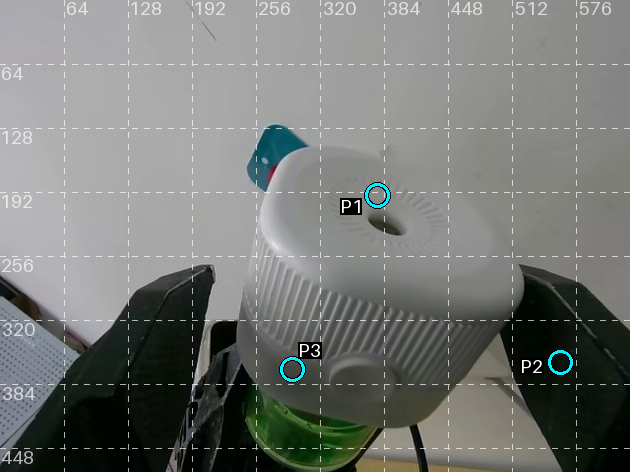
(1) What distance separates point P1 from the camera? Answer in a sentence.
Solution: Measured from the camera, point P1 is 8.6 cm away.
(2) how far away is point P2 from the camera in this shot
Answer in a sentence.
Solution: In this image, the depth of point P2 is roughly 7.1 cm.
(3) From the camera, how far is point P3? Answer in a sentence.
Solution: In camera coordinates, point P3 has a depth of 7.4 cm.
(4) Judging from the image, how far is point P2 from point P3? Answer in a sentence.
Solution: The actual distance between point P2 and point P3 is close to 5.0 cm.
